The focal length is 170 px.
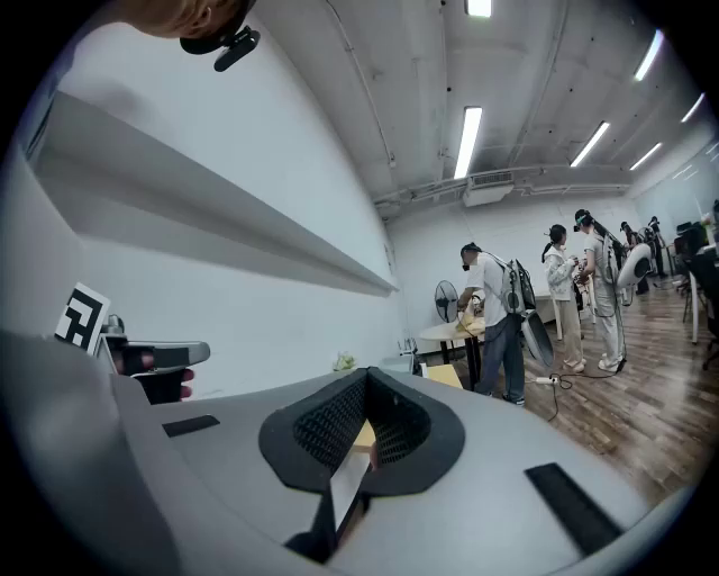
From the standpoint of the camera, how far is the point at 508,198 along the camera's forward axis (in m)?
2.701

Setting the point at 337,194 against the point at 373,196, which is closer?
the point at 337,194

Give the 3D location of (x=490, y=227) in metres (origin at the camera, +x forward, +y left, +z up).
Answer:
(2.824, -2.509, 1.159)

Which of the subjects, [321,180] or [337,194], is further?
[337,194]

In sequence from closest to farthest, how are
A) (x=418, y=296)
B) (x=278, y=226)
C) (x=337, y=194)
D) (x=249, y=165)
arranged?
1. (x=249, y=165)
2. (x=278, y=226)
3. (x=337, y=194)
4. (x=418, y=296)

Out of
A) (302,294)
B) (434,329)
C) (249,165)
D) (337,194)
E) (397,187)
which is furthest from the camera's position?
(397,187)

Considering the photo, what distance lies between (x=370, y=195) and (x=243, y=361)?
2.879m

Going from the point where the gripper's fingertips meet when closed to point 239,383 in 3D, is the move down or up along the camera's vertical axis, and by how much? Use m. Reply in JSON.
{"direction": "down", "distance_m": 0.220}

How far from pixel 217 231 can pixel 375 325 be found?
1.550m

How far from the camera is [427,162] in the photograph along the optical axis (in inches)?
84.67

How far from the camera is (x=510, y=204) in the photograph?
268.1 cm

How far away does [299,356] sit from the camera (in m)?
0.640

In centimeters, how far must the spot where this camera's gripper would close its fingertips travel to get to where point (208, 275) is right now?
48.5

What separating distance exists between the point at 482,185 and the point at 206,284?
3585 mm

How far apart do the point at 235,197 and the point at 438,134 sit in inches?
101.07

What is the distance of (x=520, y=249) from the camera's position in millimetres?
2565

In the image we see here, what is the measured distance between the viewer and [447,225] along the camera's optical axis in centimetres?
312.8

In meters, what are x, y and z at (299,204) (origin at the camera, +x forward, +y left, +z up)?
(0.576, 0.242, 0.306)

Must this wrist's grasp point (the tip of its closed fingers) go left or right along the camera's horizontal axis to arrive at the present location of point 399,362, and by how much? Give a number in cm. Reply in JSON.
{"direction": "right", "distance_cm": 17.1}

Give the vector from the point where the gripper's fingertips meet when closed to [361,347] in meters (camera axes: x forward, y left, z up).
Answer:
(1.147, 0.015, -0.413)

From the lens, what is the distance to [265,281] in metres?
0.552

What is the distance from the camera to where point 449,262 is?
10.034 feet

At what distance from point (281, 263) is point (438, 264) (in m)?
3.078

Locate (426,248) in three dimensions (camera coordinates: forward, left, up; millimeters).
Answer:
(3245, -1247, 762)

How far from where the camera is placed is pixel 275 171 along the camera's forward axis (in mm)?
467

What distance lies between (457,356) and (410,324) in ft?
3.401

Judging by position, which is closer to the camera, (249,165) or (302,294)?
(249,165)
